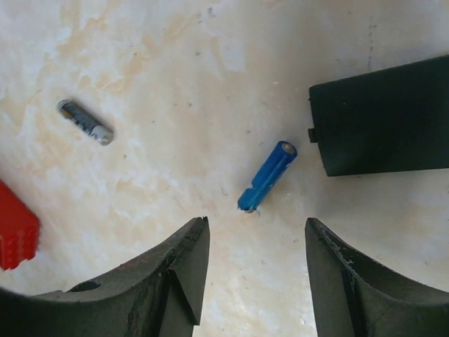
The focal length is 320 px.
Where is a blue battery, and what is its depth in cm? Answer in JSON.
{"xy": [283, 154], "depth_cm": 14.3}
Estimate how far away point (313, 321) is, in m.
0.18
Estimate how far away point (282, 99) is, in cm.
13.8
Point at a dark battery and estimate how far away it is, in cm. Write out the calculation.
Position in the image: (73, 112)
Endpoints: (59, 101), (111, 141)
Span in the image = √((111 − 59)² + (141 − 101)²) = 66 px
Physical span ≈ 4.4 cm
Depth = focal length × physical span ÷ span in the image = 320 × 4.4 ÷ 66 = 21.3 cm
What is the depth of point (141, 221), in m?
0.23
